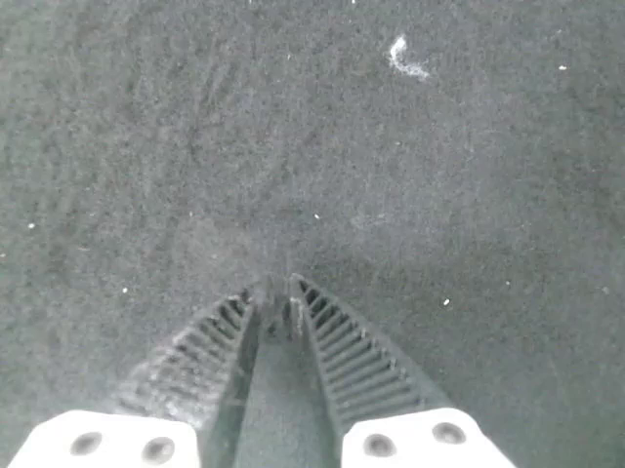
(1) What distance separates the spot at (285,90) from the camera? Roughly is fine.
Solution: I'd say 14 centimeters.
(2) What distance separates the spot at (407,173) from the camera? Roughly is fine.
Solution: I'd say 14 centimeters.
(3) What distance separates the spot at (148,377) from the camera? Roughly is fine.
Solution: I'd say 9 centimeters.
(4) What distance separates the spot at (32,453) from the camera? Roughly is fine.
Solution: I'd say 7 centimeters.
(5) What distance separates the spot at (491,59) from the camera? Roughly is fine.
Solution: I'd say 14 centimeters.
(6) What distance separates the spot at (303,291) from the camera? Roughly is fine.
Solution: I'd say 12 centimeters.
